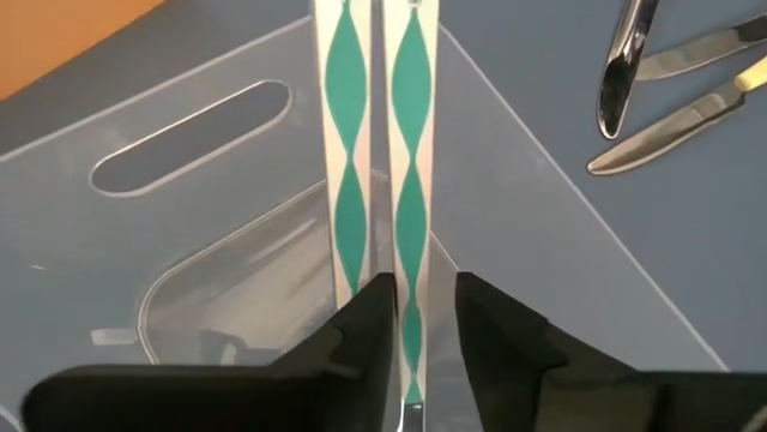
Q: Determine whether the gold knife at (707, 112) is within 11 centimetres of the end-effector fingertips. (yes/no)
A: no
